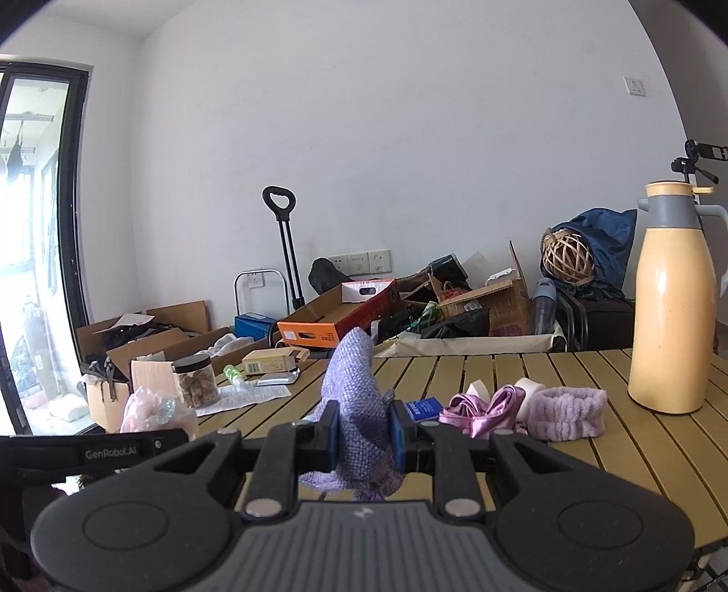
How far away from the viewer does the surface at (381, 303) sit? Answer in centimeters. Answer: 101.4 cm
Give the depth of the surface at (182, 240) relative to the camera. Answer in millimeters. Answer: 1606 mm
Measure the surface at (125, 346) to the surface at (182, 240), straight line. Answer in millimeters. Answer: 651 mm
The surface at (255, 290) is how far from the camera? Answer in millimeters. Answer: 1535 mm
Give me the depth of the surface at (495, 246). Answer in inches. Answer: 45.6 in
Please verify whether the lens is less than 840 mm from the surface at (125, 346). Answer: nope
